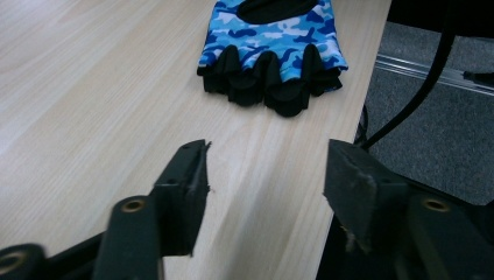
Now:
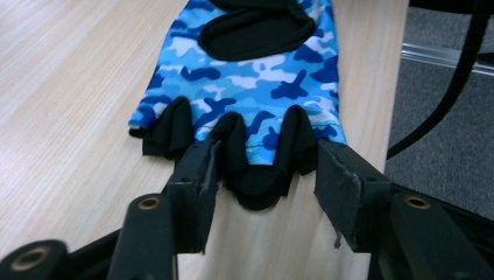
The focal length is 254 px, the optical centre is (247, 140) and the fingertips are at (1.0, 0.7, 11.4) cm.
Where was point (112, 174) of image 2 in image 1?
[168, 107]
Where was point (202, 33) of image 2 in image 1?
[238, 10]
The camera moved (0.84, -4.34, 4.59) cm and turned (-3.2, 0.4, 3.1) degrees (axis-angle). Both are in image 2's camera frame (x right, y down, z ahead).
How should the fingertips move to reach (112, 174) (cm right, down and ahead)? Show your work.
In image 1: (168, 107)
Lens distortion: small
Corrected for the turn = (168, 107) rotated by (3.2, -0.4, -3.1) degrees = (163, 97)
Disparity in y = 97 - 174 = -77 px
Pixels from centre = 97 - 140 = -43 px
Depth = (focal length · move down - pixels from centre · move ahead) / disparity = (254 · (-4.34) - (-43) · 4.59) / (-77) = (-1102.36 - (-197.37)) / (-77) = -904.99 / (-77) = 11.8 cm
Right of the camera = (x - centre x) · depth / focal length = (112 - 247) · 11.8 / 254 = -6.3 cm
Down from the camera = (y - centre y) · depth / focal length = (174 - 140) · 11.8 / 254 = 1.6 cm
Offset = (right, down, depth) - fingertips = (-6.3, 1.6, 11.8) - (1.0, 0.7, 11.4) = (-7.3, 0.9, 0.4) cm
Between the fingers? no
